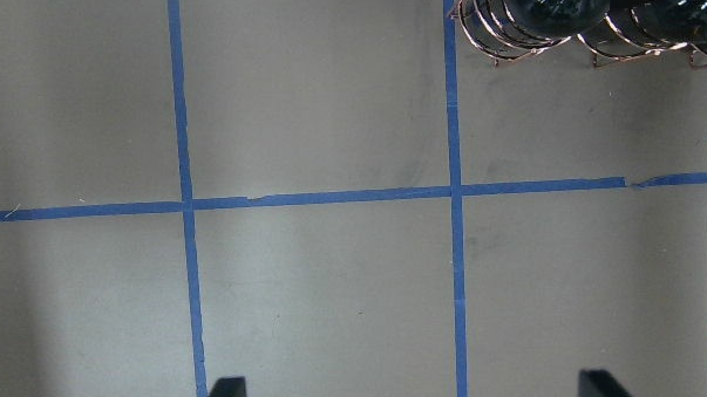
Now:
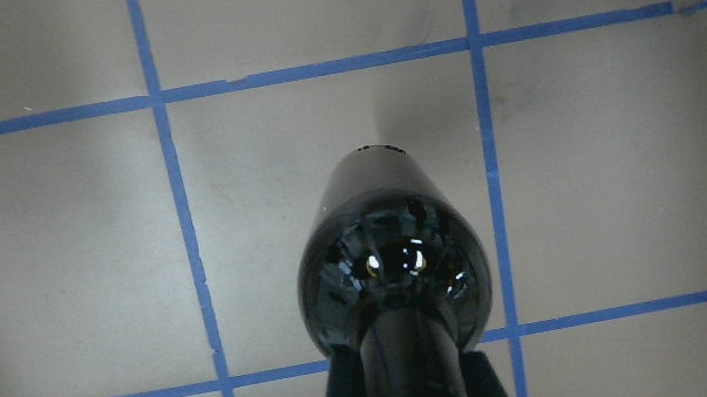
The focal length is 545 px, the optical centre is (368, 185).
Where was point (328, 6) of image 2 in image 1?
[339, 148]
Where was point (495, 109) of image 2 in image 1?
[467, 247]
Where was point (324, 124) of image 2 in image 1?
[322, 242]
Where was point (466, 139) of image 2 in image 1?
[440, 270]
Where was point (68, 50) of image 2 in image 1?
[122, 158]
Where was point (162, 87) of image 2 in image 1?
[194, 196]
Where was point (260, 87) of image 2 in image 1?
[274, 206]
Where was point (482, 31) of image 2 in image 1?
[463, 182]
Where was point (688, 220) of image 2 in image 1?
[627, 362]
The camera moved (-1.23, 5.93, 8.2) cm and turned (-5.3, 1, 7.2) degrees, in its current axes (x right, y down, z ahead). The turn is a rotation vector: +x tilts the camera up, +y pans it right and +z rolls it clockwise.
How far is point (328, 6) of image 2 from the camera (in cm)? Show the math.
Match in image 1: (339, 148)
Lens distortion: small
With the camera's turn undone = (339, 148) rotated by (5.3, -1, -7.2) degrees = (321, 102)
Shift in y = 102 - 6 = 96 px
Pixels from centre = 102 - 185 = -83 px
Depth = (focal length × move down - pixels from centre × move ahead) / shift = (545 × 5.93 - (-83) × 8.2) / 96 = (3231.85 - (-680.6)) / 96 = 3912.45 / 96 = 40.8 cm
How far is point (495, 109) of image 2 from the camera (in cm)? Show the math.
Match in image 1: (467, 247)
Lens distortion: small
With the camera's turn undone = (467, 247) rotated by (5.3, -1, -7.2) degrees = (461, 184)
Shift in y = 184 - 109 = 75 px
Pixels from centre = 184 - 185 = -1 px
Depth = (focal length × move down - pixels from centre × move ahead) / shift = (545 × 5.93 - (-1) × 8.2) / 75 = (3231.85 - (-8.2)) / 75 = 3240.05 / 75 = 43.2 cm
